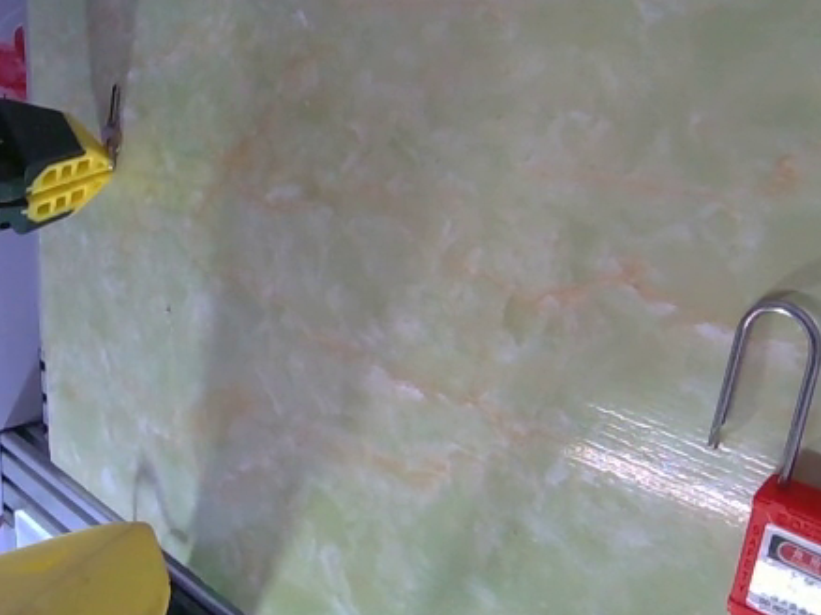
Could you work out how far sideways the hand must move to line up with the steel shackle at (810, 375)? -> 9.3 centimeters right
how far do the fingers have to go forward to get to the steel shackle at (810, 375) -> 12.5 centimeters
